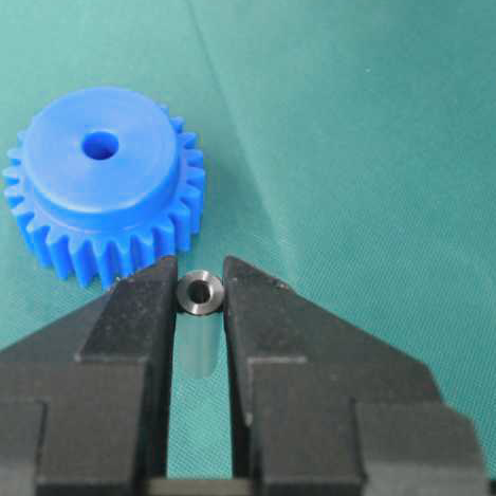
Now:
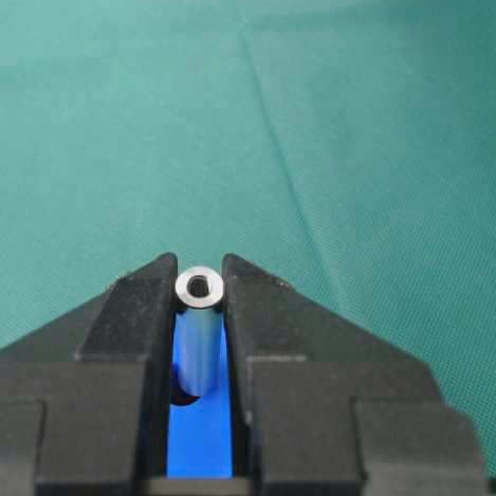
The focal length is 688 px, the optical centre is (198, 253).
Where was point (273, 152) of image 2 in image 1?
[187, 12]
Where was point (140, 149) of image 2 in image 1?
[75, 10]
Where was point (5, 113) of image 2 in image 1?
out of view
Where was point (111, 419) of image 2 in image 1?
on the gripper
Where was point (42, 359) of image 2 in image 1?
on the gripper
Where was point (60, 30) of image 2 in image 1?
out of view
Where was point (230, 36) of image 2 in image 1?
out of view
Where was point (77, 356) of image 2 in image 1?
on the gripper
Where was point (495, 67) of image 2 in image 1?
out of view
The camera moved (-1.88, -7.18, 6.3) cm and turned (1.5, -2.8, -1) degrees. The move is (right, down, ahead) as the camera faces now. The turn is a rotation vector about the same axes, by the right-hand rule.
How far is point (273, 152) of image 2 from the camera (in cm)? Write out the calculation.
Match in image 1: (187, 12)
Lens distortion: small
With the camera's turn undone = (187, 12) rotated by (-1.5, 2.8, 1) degrees = (225, 32)
Shift in y = 32 - 152 = -120 px
Pixels from centre = 32 - 253 = -221 px
Depth = (focal length * move down - pixels from centre * move ahead) / shift = (688 * (-7.18) - (-221) * 6.3) / (-120) = (-4939.84 - (-1392.3)) / (-120) = -3547.54 / (-120) = 29.6 cm
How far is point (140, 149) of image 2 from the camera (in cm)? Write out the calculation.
Match in image 1: (75, 10)
Lens distortion: small
With the camera's turn undone = (75, 10) rotated by (-1.5, 2.8, 1) degrees = (114, 30)
Shift in y = 30 - 149 = -119 px
Pixels from centre = 30 - 253 = -223 px
Depth = (focal length * move down - pixels from centre * move ahead) / shift = (688 * (-7.18) - (-223) * 6.3) / (-119) = (-4939.84 - (-1404.9)) / (-119) = -3534.94 / (-119) = 29.7 cm
